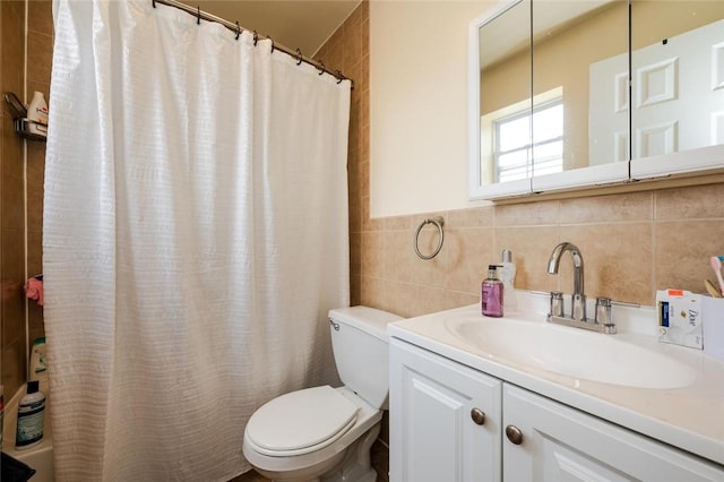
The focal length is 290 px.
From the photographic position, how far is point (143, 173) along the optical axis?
106 centimetres

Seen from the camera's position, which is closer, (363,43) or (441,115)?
(441,115)

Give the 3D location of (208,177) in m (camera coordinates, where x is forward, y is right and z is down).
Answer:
(1.19, -0.64, -0.27)

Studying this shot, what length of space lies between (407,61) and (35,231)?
1.86 metres

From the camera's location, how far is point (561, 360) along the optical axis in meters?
0.74

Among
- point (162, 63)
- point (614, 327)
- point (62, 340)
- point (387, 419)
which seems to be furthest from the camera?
point (387, 419)

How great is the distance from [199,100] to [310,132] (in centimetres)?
52

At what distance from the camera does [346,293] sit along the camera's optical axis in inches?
61.9

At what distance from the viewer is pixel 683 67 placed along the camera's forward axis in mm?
628

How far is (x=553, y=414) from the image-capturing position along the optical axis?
0.46 metres

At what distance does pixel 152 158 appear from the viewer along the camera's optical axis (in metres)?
1.08

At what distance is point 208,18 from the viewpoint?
1.19 meters

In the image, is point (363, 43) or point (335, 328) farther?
point (363, 43)

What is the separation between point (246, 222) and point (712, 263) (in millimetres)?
1379

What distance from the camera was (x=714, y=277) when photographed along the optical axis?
61 cm

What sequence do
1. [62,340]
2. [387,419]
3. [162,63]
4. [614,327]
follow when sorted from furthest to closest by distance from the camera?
[387,419] > [162,63] > [62,340] > [614,327]

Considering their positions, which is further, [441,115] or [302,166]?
[302,166]

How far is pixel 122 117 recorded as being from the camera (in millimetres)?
1036

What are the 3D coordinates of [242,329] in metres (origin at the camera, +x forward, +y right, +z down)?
(1.24, -0.52, 0.39)

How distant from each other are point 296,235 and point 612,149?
121 centimetres

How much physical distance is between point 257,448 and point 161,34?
1550 millimetres

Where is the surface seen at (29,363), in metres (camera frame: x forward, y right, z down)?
(1.25, -1.46, 0.54)

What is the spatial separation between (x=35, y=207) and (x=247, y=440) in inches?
55.6
